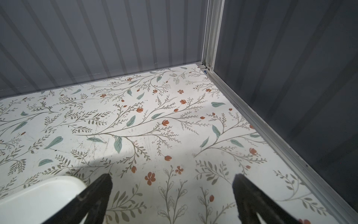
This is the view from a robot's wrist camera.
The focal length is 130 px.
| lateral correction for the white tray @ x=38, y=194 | left |
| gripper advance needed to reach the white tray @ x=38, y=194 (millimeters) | 21 |
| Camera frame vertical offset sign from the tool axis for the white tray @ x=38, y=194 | down |
